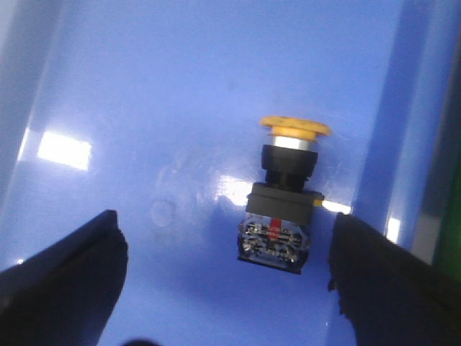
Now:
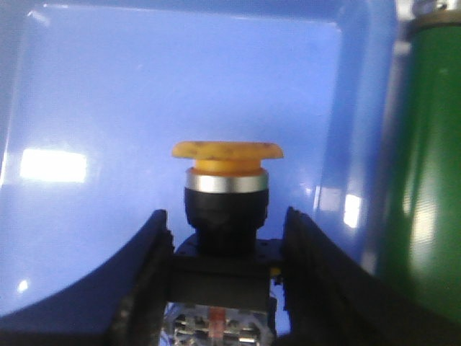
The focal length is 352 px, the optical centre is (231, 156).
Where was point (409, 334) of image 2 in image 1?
on the gripper
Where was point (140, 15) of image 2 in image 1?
out of view
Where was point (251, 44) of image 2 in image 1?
out of view
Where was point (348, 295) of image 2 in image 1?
on the gripper
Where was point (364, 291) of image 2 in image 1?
on the gripper
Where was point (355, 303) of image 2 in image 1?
on the gripper
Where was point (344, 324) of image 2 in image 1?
on the gripper
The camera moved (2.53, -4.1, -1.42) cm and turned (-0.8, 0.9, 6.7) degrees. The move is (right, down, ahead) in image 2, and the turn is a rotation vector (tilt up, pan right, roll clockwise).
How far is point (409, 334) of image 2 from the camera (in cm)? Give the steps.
Match in image 1: it moves with the camera, so can't triangulate
Depth by eye ≈ 6.1 cm
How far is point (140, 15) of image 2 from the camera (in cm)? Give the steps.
Match in image 1: out of view, so can't triangulate
Depth by eye ≈ 24.4 cm
